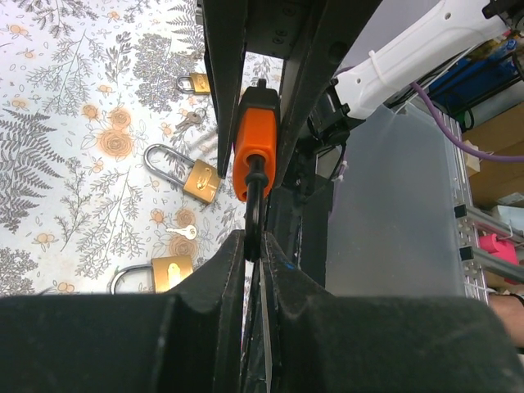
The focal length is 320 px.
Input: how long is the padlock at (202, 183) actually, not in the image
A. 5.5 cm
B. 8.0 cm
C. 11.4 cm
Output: C
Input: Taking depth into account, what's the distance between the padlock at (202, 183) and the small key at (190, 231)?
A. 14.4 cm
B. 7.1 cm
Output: B
